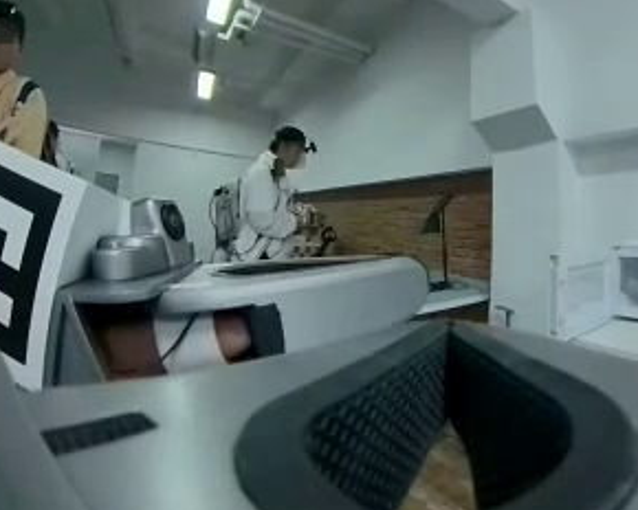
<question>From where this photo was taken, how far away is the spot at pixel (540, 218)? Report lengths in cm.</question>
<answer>124.9 centimeters</answer>
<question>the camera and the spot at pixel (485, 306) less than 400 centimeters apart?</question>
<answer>Yes</answer>
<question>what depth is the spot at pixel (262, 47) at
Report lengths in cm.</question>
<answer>404.0 centimeters</answer>
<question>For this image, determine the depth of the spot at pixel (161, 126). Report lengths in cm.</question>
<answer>596.7 centimeters</answer>
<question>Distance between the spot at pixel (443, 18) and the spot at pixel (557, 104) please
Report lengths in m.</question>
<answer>1.421 meters</answer>
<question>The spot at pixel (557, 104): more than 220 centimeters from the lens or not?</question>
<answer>No</answer>
